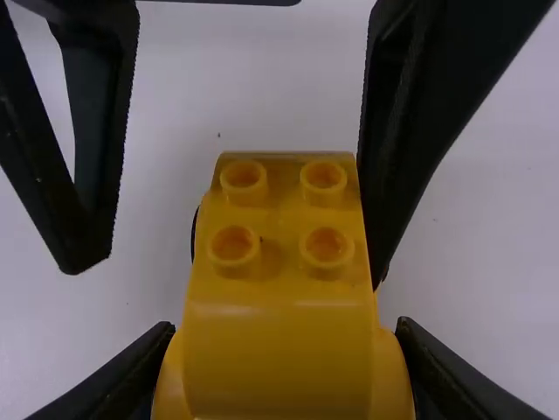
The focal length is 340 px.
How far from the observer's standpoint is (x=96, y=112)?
0.091 meters

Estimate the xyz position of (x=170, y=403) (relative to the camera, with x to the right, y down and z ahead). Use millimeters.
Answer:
(-23, 40, 71)

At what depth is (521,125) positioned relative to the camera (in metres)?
0.168

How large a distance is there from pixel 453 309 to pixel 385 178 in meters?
0.068

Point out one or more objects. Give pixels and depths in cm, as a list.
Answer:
- studded yellow plastic taxi (279, 350): 5.9 cm

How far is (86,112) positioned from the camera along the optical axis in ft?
0.300

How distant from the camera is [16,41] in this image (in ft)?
0.200

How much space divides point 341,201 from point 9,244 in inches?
5.41

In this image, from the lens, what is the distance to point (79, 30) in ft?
0.301

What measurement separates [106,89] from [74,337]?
7.9cm

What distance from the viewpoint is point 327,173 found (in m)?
0.077

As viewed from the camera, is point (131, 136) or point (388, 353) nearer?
point (388, 353)

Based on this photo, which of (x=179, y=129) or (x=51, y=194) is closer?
(x=51, y=194)

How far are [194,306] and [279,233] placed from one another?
22mm

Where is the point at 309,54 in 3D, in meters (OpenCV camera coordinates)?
(0.019, -0.102, 0.218)

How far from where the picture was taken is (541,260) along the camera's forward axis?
122 mm

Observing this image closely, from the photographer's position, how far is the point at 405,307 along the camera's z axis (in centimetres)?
11.4

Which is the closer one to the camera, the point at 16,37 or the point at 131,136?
the point at 16,37
